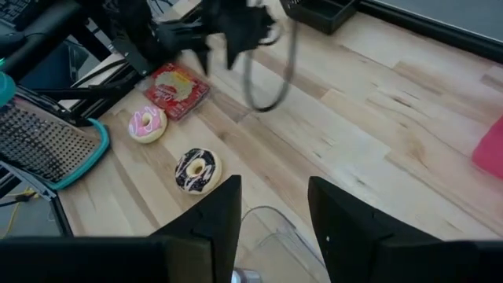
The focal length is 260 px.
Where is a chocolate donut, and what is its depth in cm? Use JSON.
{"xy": [198, 171], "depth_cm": 43.5}
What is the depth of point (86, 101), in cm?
60.0
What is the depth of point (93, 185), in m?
0.52
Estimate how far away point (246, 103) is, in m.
0.51
